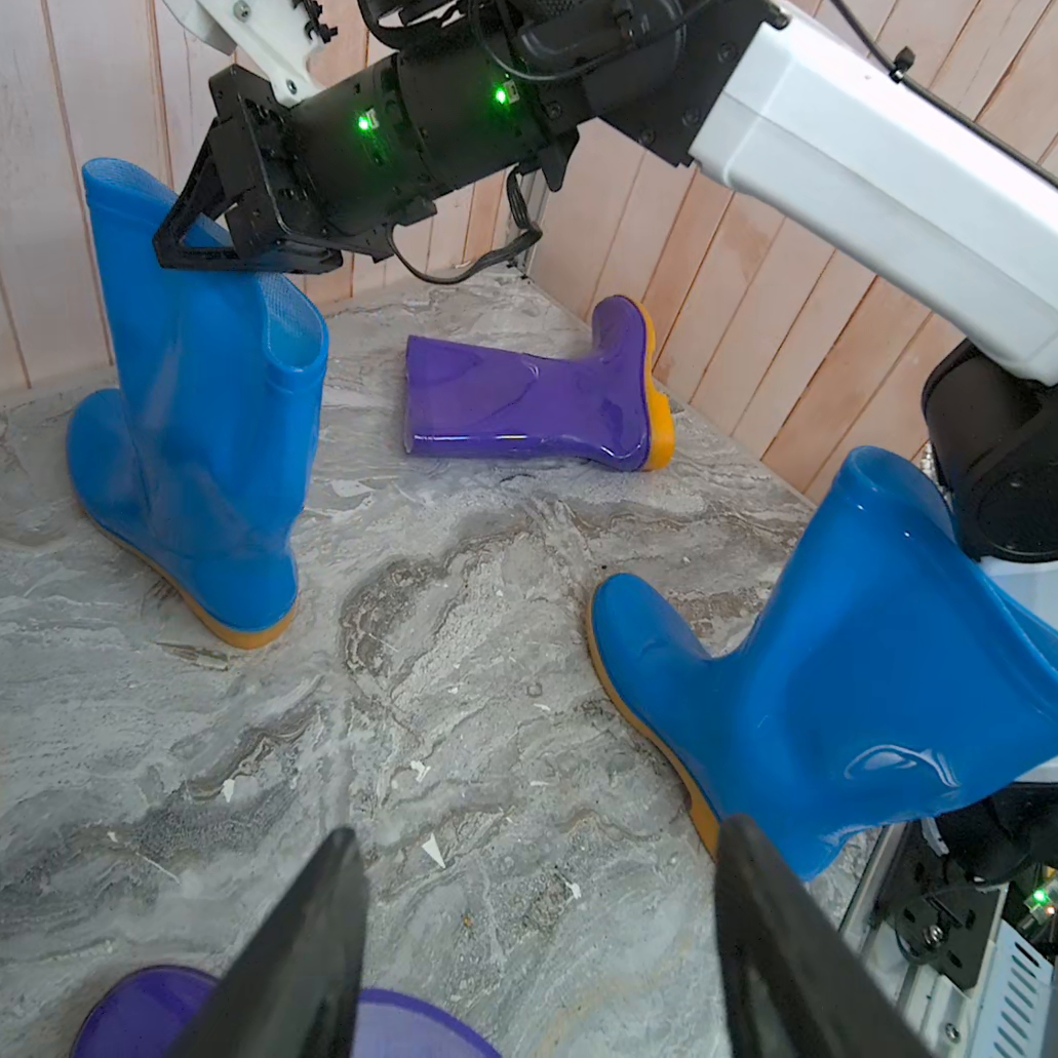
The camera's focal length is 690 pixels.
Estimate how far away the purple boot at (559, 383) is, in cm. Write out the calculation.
Actual size ≈ 25.1 cm
Edge pixels: (409, 385), (653, 382)
Size in pixels = sqrt((653 - 409)^2 + (385 - 382)^2) = 244 px
Depth = focal length * actual size / size in pixels = 690 * 25.1 / 244 = 71.0 cm
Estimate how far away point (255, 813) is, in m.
0.416
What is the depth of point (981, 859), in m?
0.485
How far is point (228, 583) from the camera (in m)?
0.438
